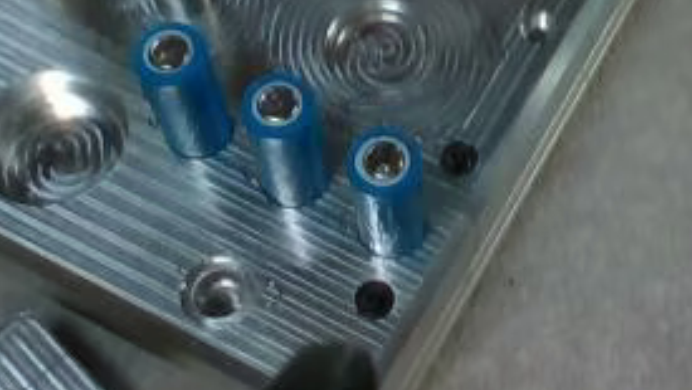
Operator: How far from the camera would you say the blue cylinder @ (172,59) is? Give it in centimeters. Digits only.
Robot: 39.8
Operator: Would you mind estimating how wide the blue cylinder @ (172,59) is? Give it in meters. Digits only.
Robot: 0.018
